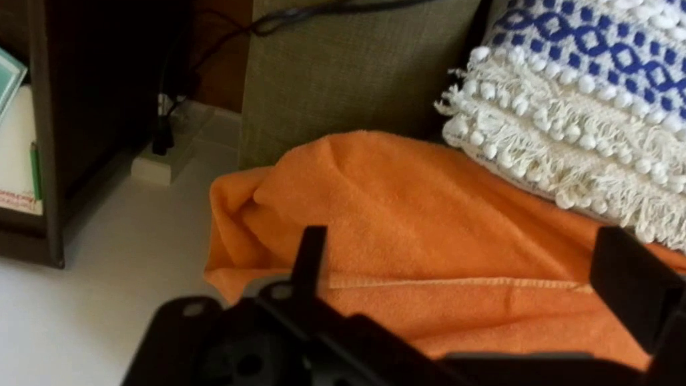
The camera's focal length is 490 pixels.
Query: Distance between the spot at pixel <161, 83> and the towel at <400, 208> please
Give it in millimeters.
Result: 629 millimeters.
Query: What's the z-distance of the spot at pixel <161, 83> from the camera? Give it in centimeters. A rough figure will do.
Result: 93 centimeters.
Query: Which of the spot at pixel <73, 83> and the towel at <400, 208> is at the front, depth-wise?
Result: The towel at <400, 208>.
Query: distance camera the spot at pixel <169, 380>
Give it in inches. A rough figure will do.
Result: 3 inches.
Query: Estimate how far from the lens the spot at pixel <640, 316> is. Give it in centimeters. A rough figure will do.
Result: 13 centimeters.
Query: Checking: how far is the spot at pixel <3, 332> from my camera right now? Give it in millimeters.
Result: 656 millimeters.
